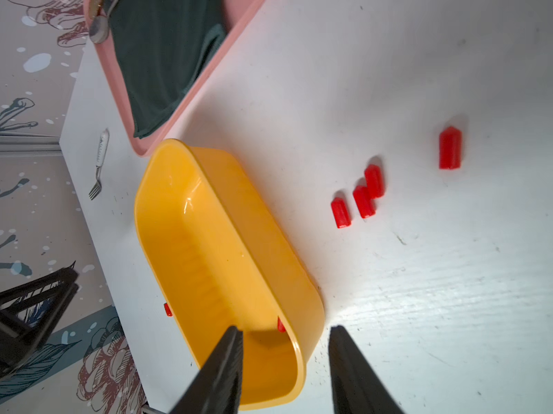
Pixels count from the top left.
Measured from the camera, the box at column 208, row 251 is 31.1 centimeters away.
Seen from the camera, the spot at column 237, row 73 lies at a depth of 23.8 centimeters.
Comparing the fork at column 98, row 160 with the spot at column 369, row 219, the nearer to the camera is the spot at column 369, row 219.
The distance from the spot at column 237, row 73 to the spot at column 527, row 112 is 22.5 centimeters.
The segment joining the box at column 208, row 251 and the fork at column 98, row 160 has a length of 36.6 centimeters.
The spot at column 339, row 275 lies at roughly 21.0 centimeters from the camera.
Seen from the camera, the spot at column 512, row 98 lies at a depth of 12.7 centimeters.
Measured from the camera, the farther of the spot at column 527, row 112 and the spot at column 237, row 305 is the spot at column 237, row 305.
